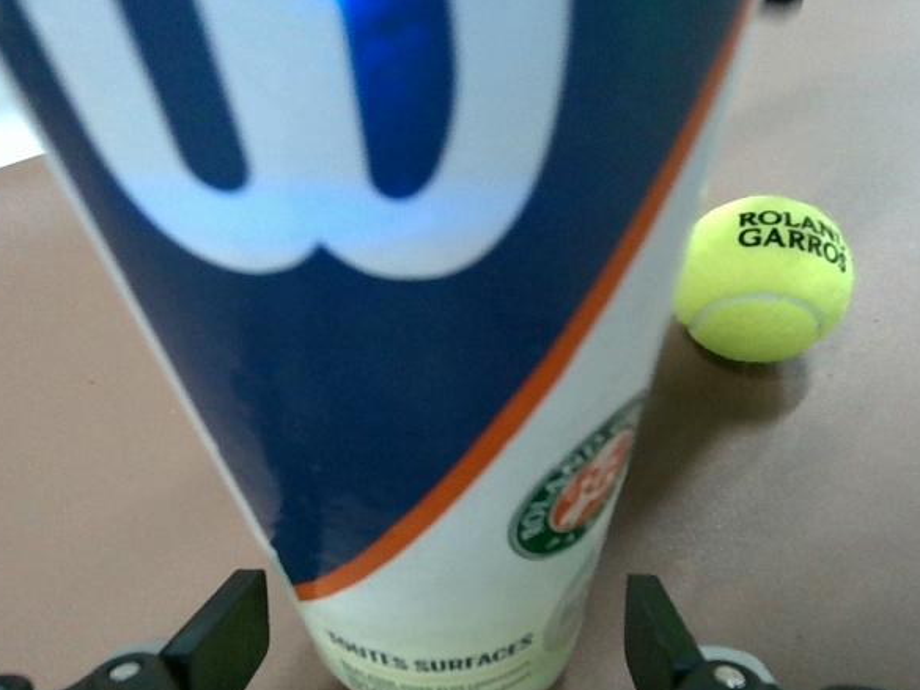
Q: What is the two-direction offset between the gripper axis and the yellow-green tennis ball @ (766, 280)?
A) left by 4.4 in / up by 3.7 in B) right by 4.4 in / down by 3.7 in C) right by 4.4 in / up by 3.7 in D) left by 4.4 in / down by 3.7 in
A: C)
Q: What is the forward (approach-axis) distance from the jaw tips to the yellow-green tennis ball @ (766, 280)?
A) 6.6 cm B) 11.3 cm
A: A)
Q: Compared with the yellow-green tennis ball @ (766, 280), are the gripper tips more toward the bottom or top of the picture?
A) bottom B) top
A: A)
